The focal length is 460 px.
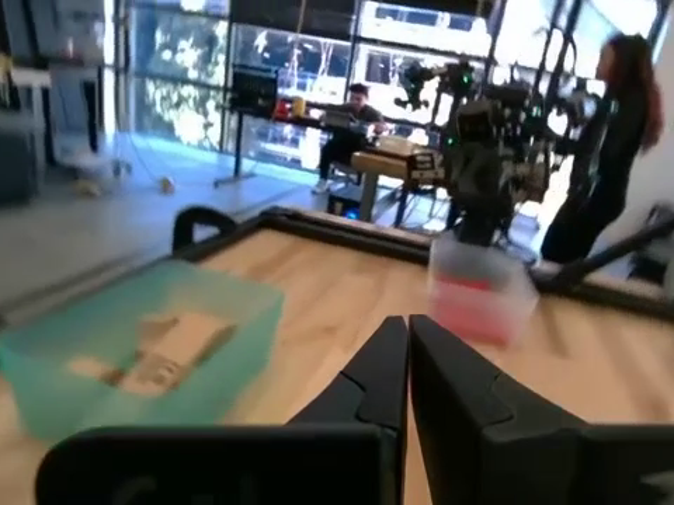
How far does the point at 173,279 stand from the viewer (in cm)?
45.0

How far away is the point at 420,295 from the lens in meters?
0.636

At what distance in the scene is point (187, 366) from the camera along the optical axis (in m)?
0.358

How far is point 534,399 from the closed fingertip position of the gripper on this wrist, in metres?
0.047

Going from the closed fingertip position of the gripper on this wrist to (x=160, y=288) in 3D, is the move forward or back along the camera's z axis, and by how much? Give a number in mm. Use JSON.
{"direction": "forward", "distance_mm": 333}

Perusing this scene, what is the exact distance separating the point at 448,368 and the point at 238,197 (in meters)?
4.330

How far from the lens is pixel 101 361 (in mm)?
355

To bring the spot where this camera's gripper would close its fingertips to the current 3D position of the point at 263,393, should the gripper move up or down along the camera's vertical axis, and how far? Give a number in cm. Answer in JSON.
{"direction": "down", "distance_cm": 9.9}

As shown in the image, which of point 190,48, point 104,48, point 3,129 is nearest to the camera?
point 3,129

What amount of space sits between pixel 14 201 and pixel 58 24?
1.496 meters

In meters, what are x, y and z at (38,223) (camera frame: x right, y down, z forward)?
(-1.930, -0.186, 3.045)

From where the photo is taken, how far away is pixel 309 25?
15.583 ft

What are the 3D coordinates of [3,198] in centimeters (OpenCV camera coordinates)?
(-221.3, -35.8, 313.5)

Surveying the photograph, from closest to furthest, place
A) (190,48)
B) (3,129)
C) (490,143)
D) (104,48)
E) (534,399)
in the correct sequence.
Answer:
(534,399), (490,143), (3,129), (104,48), (190,48)

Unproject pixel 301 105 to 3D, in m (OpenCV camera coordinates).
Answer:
(-0.361, -1.504, 4.709)

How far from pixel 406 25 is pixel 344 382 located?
16.859 feet

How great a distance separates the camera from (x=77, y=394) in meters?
0.277

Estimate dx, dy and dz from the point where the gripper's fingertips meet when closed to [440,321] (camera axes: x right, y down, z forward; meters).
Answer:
(0.106, 0.062, 0.423)

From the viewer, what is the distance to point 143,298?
0.422 metres

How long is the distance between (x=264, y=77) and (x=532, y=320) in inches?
173.60

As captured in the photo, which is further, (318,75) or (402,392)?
(318,75)

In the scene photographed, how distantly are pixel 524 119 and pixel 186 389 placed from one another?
0.538 m

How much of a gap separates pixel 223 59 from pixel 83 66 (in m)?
1.461

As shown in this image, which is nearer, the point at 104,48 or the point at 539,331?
the point at 539,331

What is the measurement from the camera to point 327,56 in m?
4.790

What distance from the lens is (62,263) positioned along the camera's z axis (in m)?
2.562

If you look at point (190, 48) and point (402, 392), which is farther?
point (190, 48)
